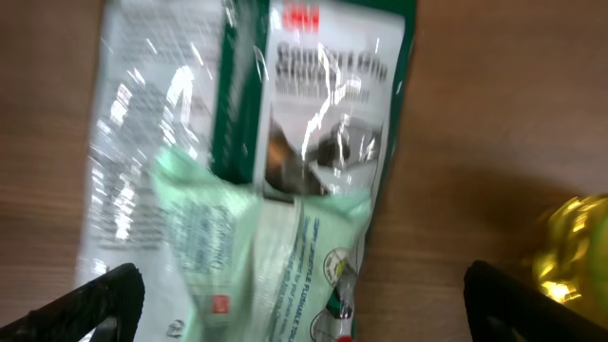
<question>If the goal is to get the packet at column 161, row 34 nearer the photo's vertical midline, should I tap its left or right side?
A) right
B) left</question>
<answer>B</answer>
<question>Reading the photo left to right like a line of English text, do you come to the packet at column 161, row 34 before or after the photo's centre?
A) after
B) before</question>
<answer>B</answer>
